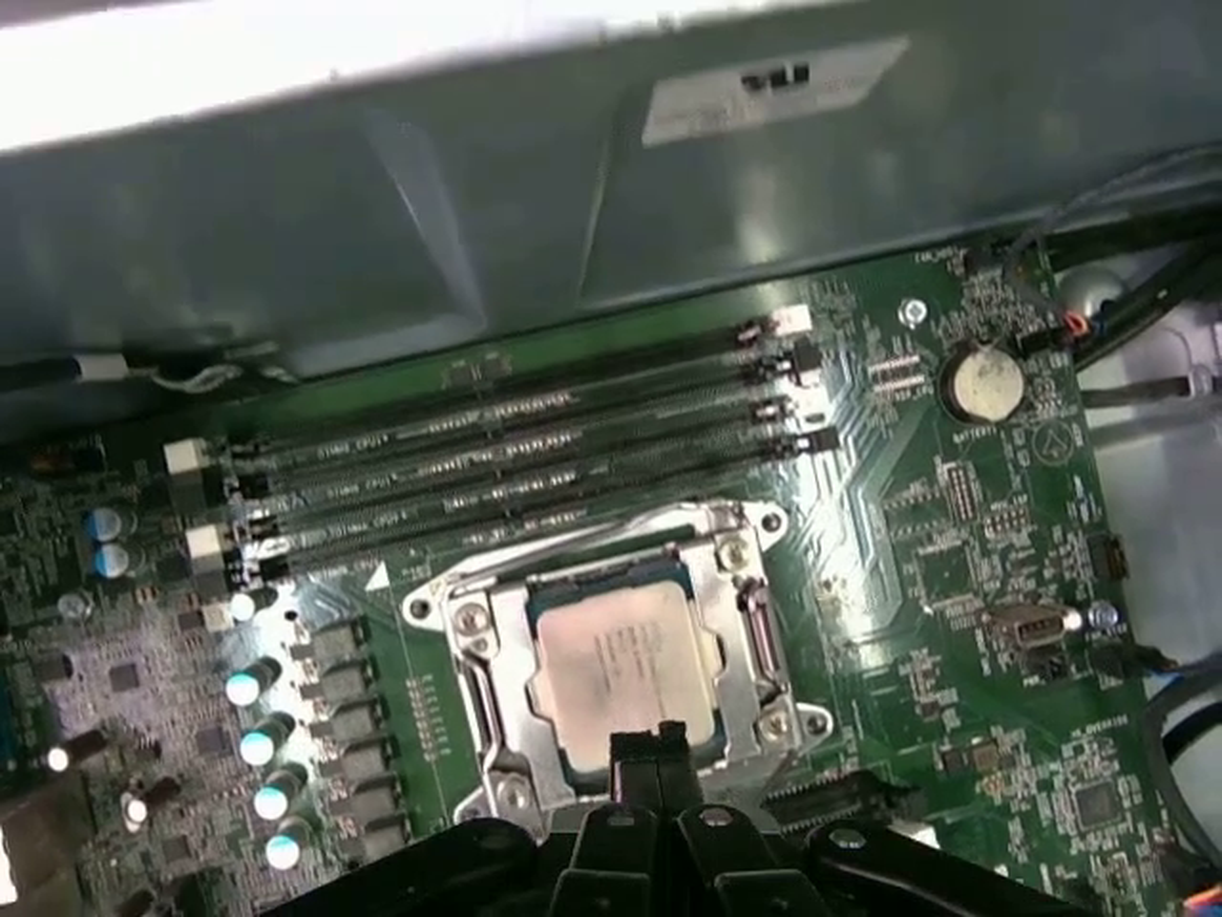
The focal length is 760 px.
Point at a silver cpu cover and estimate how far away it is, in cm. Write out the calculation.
Pixel: (583, 639)
Opposite edges: (467, 707), (776, 629)
Size in pixels = sqrt((776 - 467)^2 + (707 - 629)^2) = 319 px
Physical size ≈ 8.2 cm
Distance = focal length * physical size / size in pixels = 760 * 8.2 / 319 = 19.5 cm
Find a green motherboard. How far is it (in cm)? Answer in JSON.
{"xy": [927, 467], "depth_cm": 20.7}
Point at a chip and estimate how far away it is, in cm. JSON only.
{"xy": [1096, 803], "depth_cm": 21.1}
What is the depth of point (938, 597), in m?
0.207
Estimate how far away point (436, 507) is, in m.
0.194
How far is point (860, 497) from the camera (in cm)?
20.5
